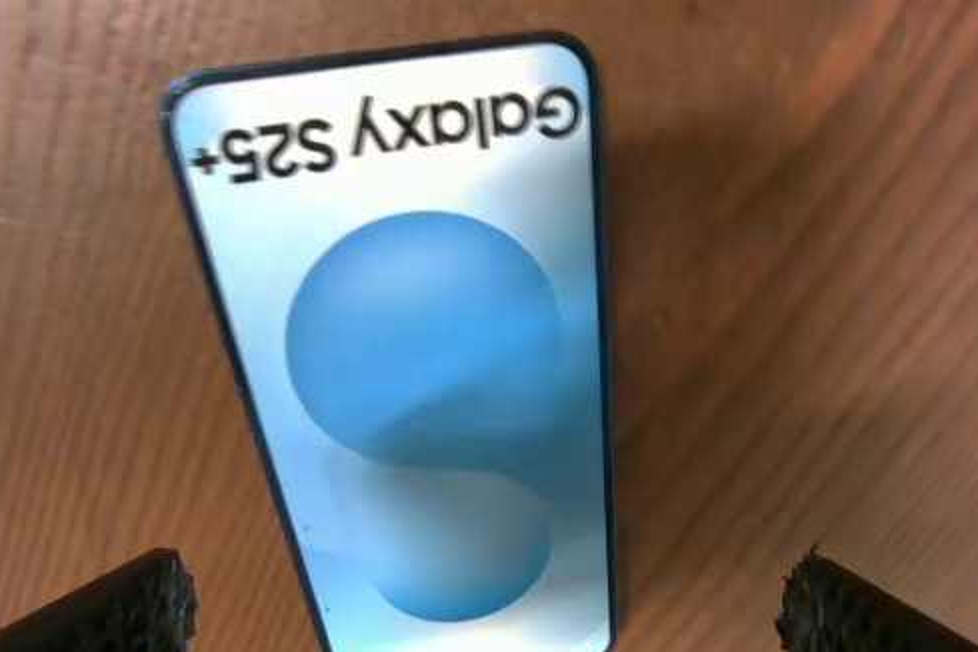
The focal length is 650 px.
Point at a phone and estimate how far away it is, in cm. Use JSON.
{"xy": [391, 171], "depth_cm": 11.7}
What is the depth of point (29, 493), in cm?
14.0
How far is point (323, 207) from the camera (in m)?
0.118
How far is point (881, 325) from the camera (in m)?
0.159
